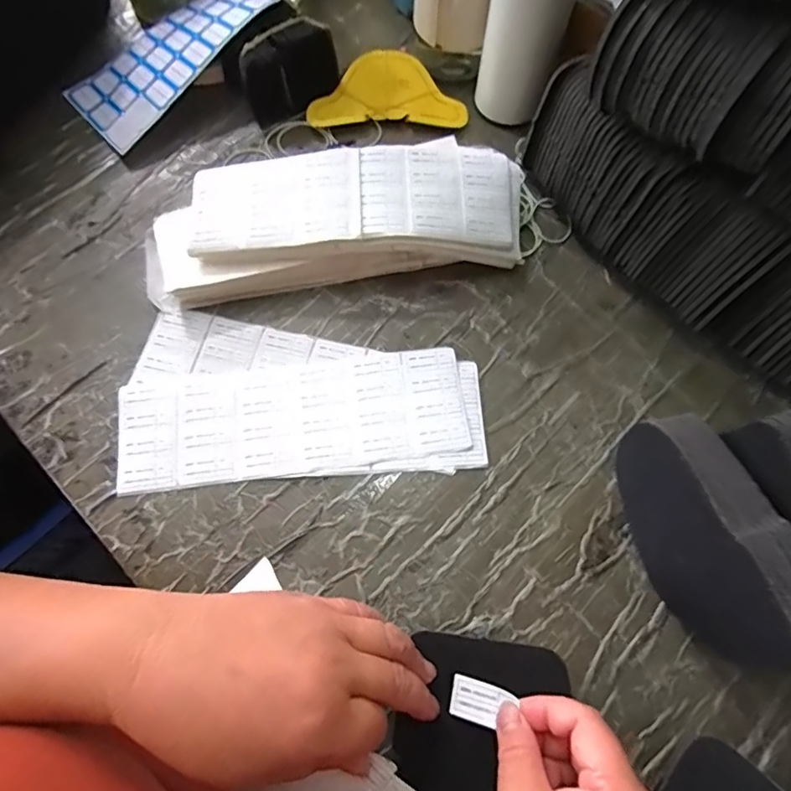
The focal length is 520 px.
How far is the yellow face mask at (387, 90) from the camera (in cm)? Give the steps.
Endpoints: (306, 110), (467, 111)
Real size: about 15.3 cm
Size in the image = sqrt((467 - 306)^2 + (111 - 110)^2) = 161 px
Distance from the camera = focal length * real size / size in the image = 520 * 15.3 / 161 = 49.4 cm
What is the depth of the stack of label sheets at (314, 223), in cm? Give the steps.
Endpoints: (154, 243), (519, 196)
Real size: about 29.7 cm
Size in the image = sqrt((519 - 154)^2 + (243 - 196)^2) = 368 px
Distance from the camera = focal length * real size / size in the image = 520 * 29.7 / 368 = 42.0 cm
